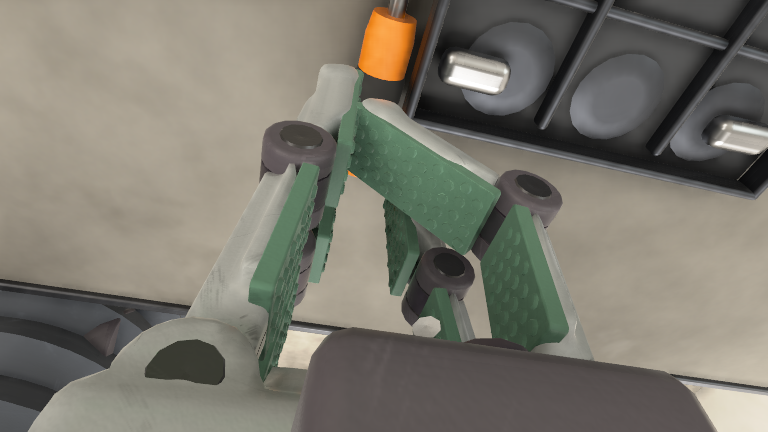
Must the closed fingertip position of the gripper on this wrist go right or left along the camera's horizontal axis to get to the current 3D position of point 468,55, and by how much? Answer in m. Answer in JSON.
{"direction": "right", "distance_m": 0.035}

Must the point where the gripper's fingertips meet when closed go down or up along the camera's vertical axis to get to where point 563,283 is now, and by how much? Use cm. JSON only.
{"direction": "down", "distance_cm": 2.6}

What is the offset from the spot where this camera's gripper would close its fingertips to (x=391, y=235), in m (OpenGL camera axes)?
(0.006, -0.020, -0.005)

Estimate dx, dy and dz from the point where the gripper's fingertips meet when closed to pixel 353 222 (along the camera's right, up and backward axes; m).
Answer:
(-0.013, -0.017, -0.094)

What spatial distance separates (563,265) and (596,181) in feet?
0.200

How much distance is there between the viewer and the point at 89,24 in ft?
0.537

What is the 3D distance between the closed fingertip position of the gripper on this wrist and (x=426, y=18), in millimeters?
72

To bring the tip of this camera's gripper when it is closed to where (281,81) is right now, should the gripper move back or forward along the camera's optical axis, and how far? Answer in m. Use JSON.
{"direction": "forward", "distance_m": 0.044}

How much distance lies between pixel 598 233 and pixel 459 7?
0.496 ft

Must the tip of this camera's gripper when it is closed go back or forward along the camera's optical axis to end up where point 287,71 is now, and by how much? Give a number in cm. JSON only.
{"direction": "forward", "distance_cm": 4.1}

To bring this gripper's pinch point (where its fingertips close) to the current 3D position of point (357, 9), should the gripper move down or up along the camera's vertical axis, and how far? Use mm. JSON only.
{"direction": "up", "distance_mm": 65}

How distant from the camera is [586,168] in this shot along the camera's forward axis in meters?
0.210

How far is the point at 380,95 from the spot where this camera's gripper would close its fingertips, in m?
0.044

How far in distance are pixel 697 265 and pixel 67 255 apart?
14.61 inches

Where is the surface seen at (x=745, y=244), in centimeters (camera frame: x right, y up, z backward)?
(21.0, -1.7, -24.5)

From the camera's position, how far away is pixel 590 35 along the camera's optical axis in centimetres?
15.4

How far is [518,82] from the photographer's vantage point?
0.561 feet

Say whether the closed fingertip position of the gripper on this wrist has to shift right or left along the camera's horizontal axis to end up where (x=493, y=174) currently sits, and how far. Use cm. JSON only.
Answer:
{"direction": "right", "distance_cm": 3.0}

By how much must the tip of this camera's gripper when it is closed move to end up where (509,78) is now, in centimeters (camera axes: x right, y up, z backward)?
(5.2, 3.9, -2.8)

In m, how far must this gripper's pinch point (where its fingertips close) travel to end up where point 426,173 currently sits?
0.033
